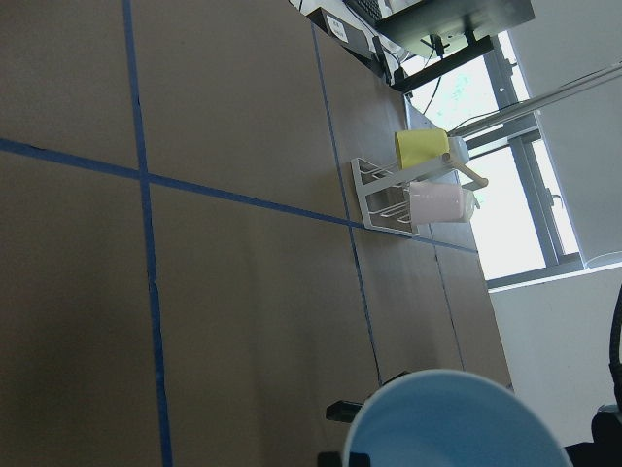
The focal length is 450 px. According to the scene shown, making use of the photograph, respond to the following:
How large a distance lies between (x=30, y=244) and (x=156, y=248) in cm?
11.0

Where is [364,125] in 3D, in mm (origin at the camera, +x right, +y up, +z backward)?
(109, 228, -927)

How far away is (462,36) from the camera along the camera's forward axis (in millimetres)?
1249

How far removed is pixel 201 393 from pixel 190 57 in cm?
37.7

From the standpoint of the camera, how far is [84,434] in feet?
1.07

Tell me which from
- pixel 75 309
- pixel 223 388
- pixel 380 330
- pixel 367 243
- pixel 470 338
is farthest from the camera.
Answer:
pixel 470 338

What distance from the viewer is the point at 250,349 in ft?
1.60

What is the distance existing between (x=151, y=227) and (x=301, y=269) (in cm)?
23.4

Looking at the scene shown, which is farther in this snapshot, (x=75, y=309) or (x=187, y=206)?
(x=187, y=206)

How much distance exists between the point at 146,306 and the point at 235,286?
0.12 meters

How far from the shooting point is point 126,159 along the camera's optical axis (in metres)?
0.42

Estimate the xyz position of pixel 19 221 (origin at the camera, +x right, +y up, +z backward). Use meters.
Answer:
(-0.213, 0.011, -0.329)

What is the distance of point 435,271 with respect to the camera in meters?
1.04

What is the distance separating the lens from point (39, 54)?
0.38 metres

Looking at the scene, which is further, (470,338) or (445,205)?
(470,338)

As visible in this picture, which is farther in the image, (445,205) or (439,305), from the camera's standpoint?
(439,305)

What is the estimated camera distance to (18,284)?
317 millimetres

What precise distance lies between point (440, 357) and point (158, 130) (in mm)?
717

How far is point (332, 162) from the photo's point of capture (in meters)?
0.77

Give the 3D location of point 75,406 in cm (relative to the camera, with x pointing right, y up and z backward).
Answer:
(-17.1, -12.3, -32.6)

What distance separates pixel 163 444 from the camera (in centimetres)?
37.5

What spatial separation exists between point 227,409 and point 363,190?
476 millimetres

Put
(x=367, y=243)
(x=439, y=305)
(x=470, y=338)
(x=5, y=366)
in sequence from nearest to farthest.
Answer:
(x=5, y=366)
(x=367, y=243)
(x=439, y=305)
(x=470, y=338)
